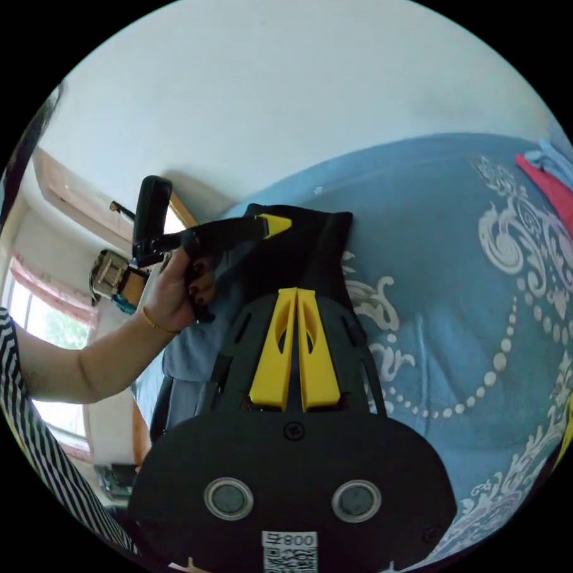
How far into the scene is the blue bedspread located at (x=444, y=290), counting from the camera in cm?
16.5 cm

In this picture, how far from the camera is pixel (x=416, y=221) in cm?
21.8 cm

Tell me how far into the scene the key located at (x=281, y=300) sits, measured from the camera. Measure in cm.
Not in view

